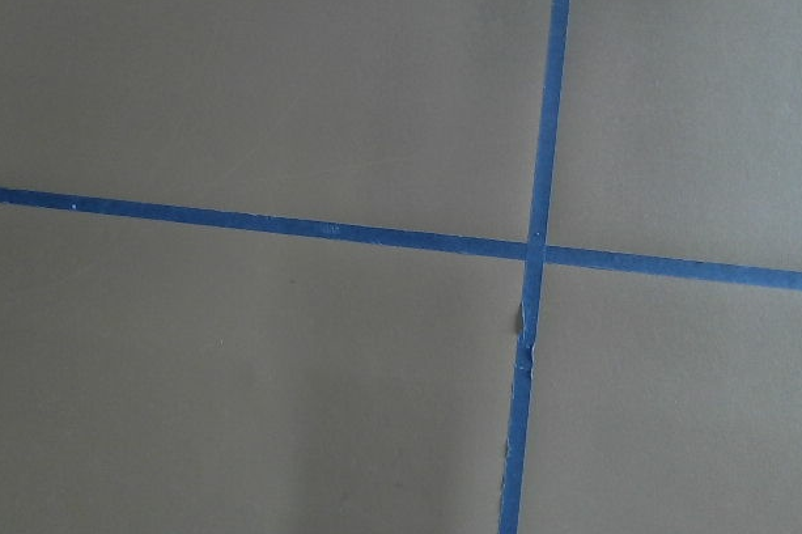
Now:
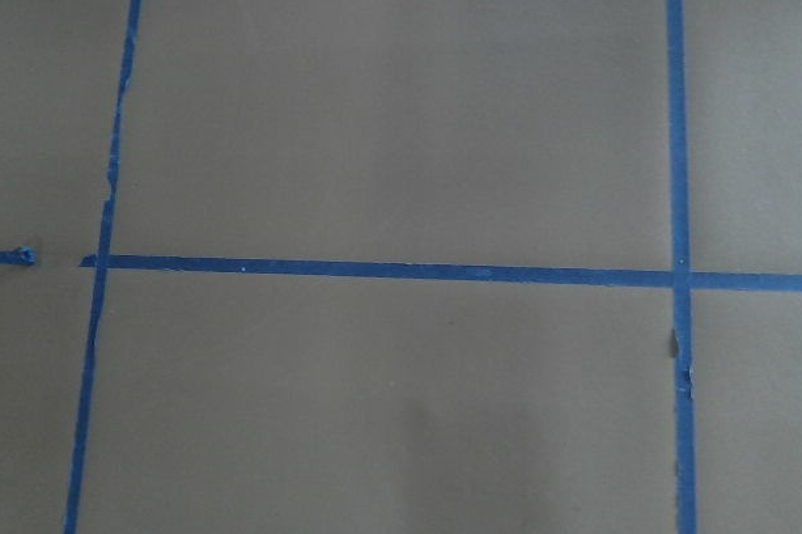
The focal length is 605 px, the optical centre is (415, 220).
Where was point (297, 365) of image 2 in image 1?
[124, 315]
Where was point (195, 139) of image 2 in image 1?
[34, 57]
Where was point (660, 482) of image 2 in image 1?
[489, 462]
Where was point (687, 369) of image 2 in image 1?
[530, 347]
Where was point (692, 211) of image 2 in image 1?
[555, 181]
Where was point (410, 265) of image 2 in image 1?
[255, 215]
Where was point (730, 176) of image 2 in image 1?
[599, 147]
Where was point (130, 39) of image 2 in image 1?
out of view
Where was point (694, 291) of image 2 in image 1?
[547, 265]
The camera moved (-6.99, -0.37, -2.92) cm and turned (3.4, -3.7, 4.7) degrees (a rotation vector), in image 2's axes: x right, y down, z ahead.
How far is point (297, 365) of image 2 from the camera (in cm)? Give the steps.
In image 1: (124, 315)
Lens distortion: small
Corrected for the turn = (124, 315) rotated by (-3.4, 3.7, -4.7) degrees = (177, 371)
Disparity in x = 177 - 297 = -120 px
Pixels from centre = 177 - 415 = -238 px
Depth = (focal length * move right - pixels from centre * move ahead) / disparity = (605 * (-6.99) - (-238) * (-2.92)) / (-120) = (-4228.95 - 694.96) / (-120) = -4923.91 / (-120) = 41.0 cm
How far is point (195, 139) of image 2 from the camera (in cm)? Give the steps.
In image 1: (34, 57)
Lens distortion: small
Corrected for the turn = (34, 57) rotated by (-3.4, 3.7, -4.7) degrees = (81, 129)
Disparity in x = 81 - 195 = -114 px
Pixels from centre = 81 - 415 = -334 px
Depth = (focal length * move right - pixels from centre * move ahead) / disparity = (605 * (-6.99) - (-334) * (-2.92)) / (-114) = (-4228.95 - 975.28) / (-114) = -5204.23 / (-114) = 45.7 cm
